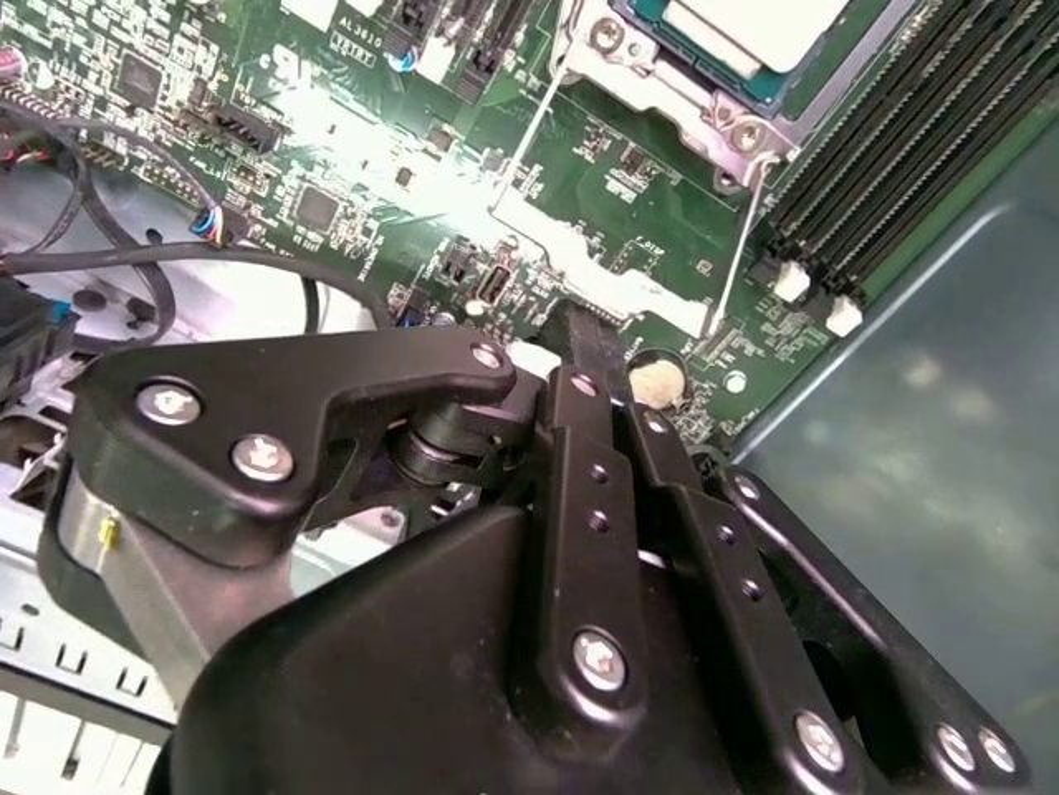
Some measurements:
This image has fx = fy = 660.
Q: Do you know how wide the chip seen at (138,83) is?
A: 1.2 centimeters.
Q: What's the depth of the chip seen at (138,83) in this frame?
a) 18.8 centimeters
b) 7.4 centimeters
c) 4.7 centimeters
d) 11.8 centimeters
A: a) 18.8 centimeters
